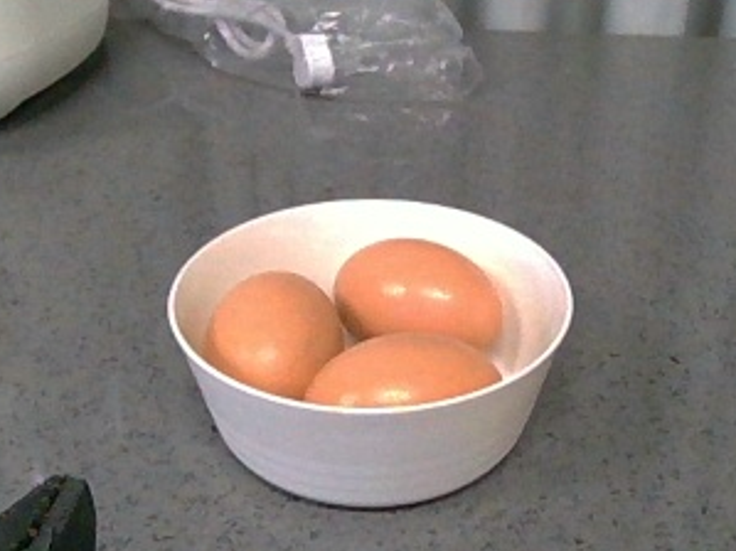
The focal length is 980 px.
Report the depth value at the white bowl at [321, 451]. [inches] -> ~10.1 inches
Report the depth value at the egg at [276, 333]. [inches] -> ~11.1 inches
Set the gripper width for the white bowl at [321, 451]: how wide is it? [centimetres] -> ~10.8 centimetres
